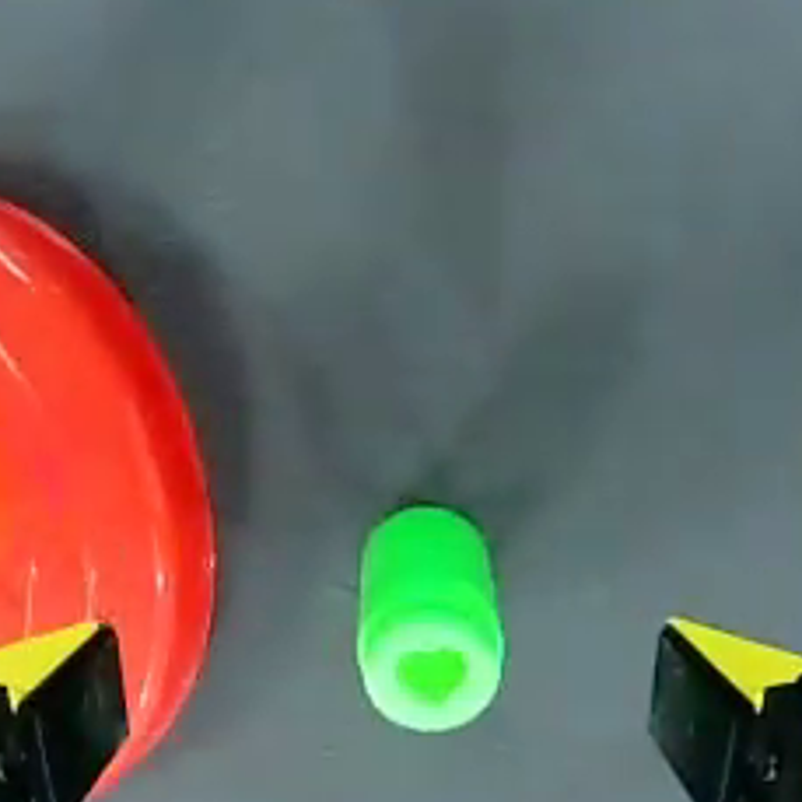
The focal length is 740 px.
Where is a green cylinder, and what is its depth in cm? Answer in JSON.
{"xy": [429, 642], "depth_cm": 11.5}
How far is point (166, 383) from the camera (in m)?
0.162
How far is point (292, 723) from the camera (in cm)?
17.0
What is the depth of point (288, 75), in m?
0.157
